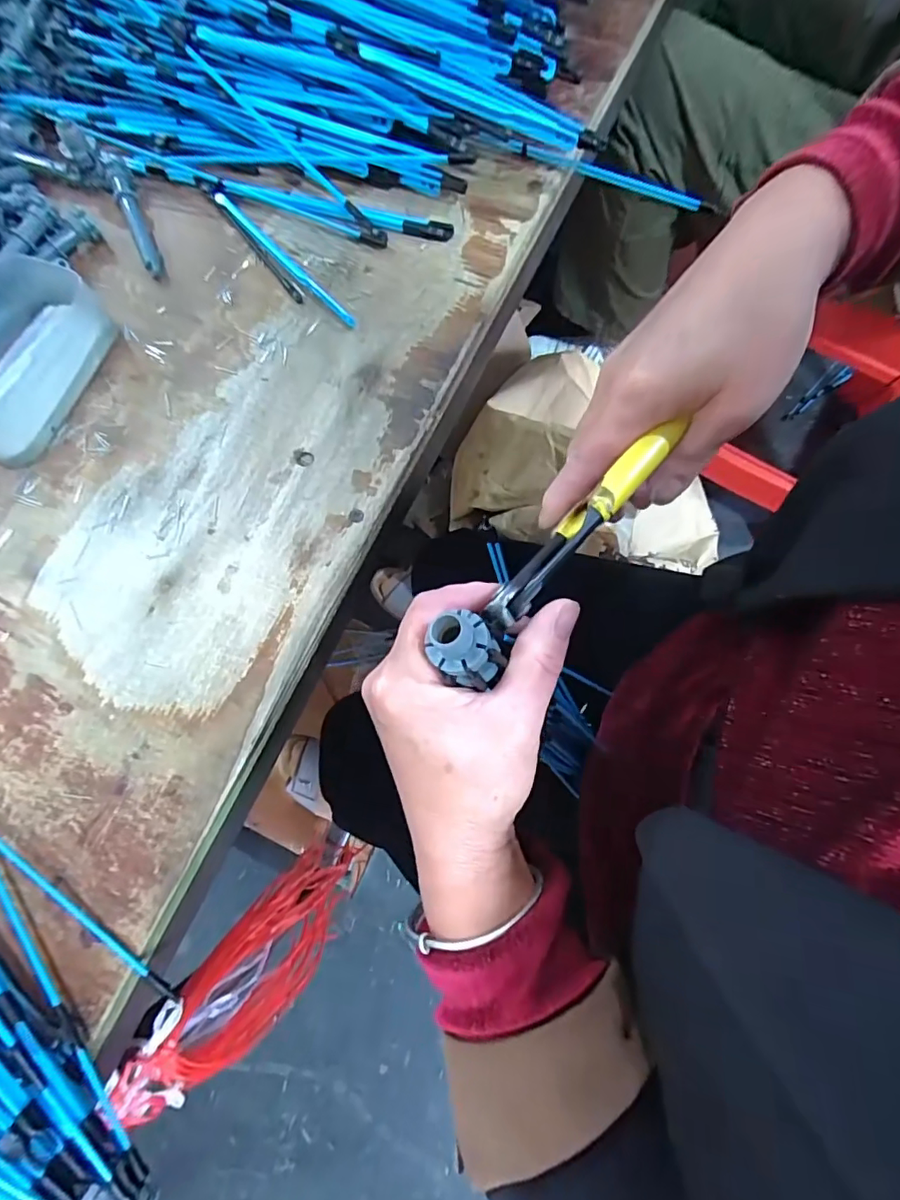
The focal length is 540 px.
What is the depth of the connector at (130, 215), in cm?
37.1
